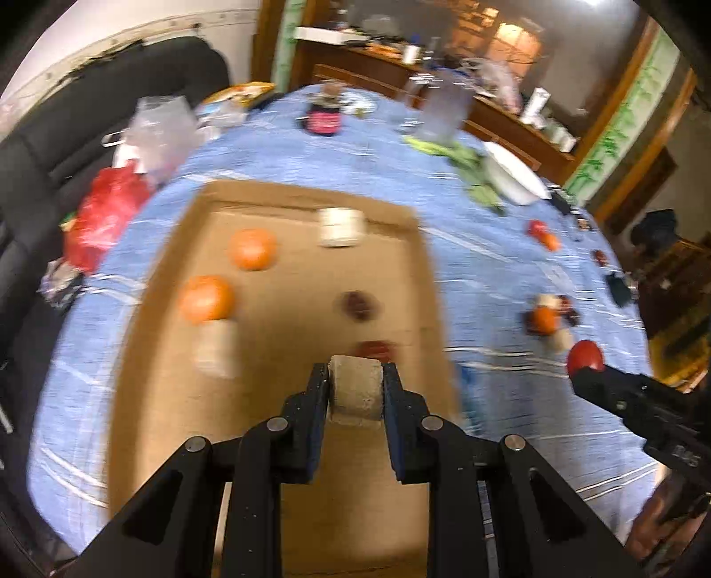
the cardboard tray at pixel <414, 284> ↔ the point at <196, 330> distance (centimetres) ... 18.1
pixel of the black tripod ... No black tripod in this image
the dark jar depth estimate (centimetres) ... 33.9
